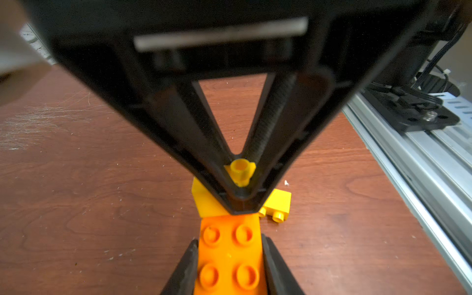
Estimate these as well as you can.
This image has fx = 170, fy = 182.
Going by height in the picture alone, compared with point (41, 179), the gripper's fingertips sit lower.
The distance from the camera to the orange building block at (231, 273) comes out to 79 mm.
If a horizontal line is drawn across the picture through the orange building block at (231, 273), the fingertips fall above it.
